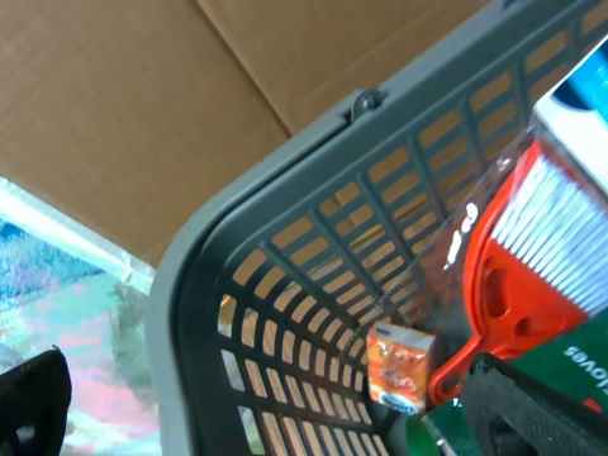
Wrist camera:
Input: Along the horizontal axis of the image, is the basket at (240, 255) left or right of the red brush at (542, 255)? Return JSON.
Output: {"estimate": "left"}
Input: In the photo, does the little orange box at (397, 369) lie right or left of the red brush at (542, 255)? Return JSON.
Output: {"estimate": "left"}
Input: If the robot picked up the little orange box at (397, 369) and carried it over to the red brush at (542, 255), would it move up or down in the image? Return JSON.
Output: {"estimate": "up"}
